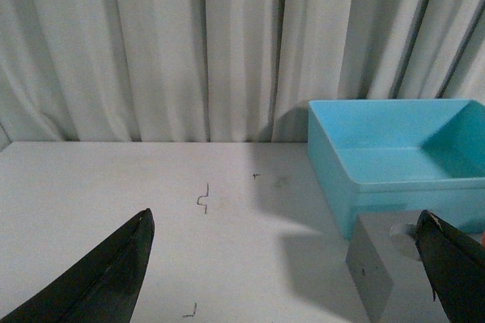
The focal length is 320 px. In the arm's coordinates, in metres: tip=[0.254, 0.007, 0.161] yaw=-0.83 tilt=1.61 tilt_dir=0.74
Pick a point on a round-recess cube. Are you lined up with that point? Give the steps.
Round-recess cube: at (385, 274)
Going straight down, the gripper lands: below the image
Gap right in the image ≈ 0.123 m
Gap up in the image ≈ 0.125 m
Image right, in the arm's axes = (cos(yaw), sin(yaw)) = (cos(-0.83), sin(-0.83)) = (0.675, -0.738)
Image up, in the arm's axes = (-sin(yaw), cos(yaw)) = (0.738, 0.675)
Move = gap right · image right + gap up · image up = 0.123 · (0.675, -0.738) + 0.125 · (0.738, 0.675) = (0.175, -0.006) m
New position = tip + move = (0.254, 0.007) + (0.175, -0.006) = (0.429, 0.001) m
Distance to move = √(0.175² + (-0.006)²) = 0.175 m
Lined up (within 0.02 m)? 0.175 ≥ 0.02, so no
